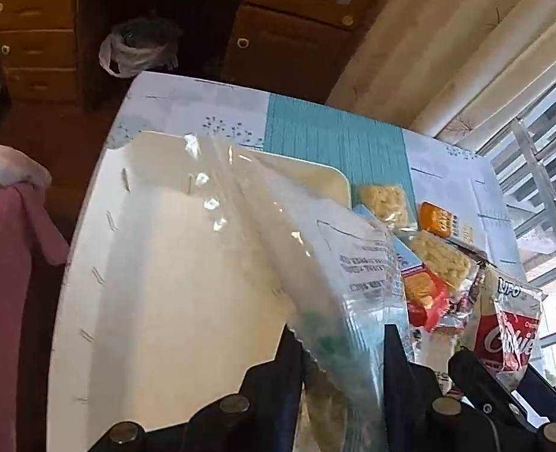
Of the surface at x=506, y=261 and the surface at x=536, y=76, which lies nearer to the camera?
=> surface at x=536, y=76
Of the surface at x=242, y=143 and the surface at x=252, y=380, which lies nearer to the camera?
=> surface at x=252, y=380
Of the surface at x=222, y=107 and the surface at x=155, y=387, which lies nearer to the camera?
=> surface at x=155, y=387
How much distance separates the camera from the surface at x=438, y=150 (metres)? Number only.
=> 0.596
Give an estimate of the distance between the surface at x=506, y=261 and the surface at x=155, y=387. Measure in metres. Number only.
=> 0.543
